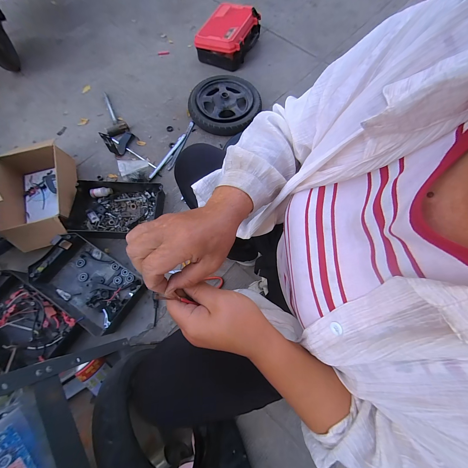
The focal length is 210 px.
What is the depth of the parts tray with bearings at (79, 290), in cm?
76.2
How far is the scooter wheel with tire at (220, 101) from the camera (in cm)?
105.9
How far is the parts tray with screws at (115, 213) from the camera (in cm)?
85.6
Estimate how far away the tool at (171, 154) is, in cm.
98.6
